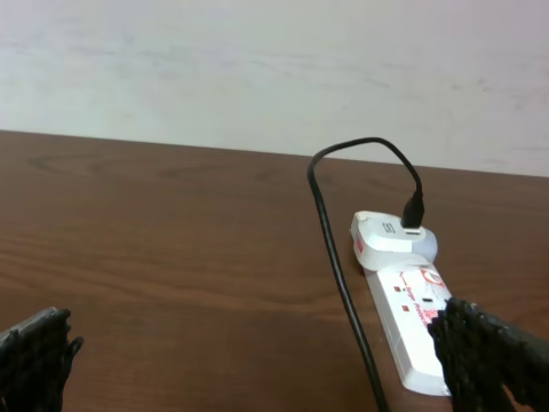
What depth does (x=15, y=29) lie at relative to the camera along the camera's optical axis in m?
0.506

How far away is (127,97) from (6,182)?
0.214 m

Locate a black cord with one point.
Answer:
[333, 245]

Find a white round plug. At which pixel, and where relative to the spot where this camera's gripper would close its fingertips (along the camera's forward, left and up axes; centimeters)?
(392,236), offset (24.8, -11.4, 0.7)

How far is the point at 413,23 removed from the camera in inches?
21.06

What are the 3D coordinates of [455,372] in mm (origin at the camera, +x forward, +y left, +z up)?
(86, -40, -37)

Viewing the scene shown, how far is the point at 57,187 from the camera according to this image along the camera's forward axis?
0.455 meters

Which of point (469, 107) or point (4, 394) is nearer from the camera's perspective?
point (4, 394)

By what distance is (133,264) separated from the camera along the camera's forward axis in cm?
35.1

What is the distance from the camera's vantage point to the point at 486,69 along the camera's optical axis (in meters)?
0.570

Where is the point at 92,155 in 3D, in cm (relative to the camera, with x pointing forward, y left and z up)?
(54.6, 28.0, 7.8)

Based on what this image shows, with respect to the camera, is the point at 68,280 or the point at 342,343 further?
the point at 68,280

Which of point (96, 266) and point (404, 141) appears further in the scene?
point (404, 141)

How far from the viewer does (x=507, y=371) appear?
0.069m

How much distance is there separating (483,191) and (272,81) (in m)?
0.351

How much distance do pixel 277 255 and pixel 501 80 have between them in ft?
1.492

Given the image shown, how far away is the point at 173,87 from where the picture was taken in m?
0.563

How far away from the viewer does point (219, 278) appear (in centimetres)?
34.9

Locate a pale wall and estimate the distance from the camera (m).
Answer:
(225, 57), 0.547 m

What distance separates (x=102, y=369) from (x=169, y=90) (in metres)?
0.430
